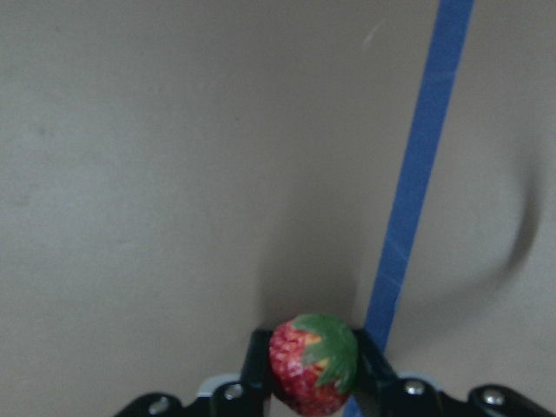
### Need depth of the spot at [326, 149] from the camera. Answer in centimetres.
13.2 centimetres

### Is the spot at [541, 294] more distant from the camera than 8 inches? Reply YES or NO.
NO

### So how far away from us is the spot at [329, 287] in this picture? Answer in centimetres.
14.7 centimetres

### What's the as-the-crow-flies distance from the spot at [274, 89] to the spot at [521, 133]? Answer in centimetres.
8.1 centimetres

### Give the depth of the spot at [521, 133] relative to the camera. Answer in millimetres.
130 millimetres

